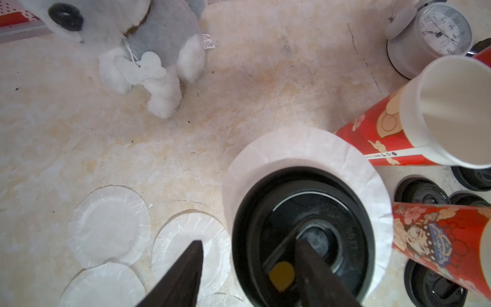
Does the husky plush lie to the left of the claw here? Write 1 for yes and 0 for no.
1
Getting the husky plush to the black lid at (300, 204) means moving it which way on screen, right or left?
right
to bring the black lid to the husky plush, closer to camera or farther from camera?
farther
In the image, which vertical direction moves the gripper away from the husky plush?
down
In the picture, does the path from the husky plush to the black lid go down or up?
down
